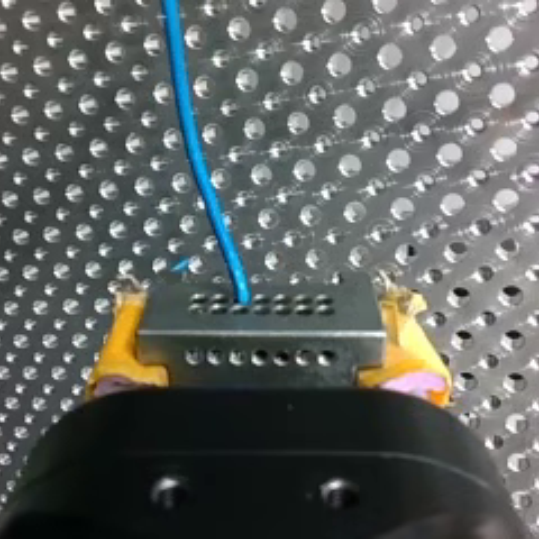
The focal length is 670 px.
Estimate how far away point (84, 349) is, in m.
0.37
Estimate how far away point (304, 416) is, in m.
0.08
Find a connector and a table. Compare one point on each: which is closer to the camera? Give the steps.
Connector: at (263, 315), depth ≈ 12.1 cm
Table: at (513, 169), depth ≈ 26.0 cm
Compare the depths: 12.1 < 26.0
Closer to the camera: connector
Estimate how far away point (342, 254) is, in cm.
29.7
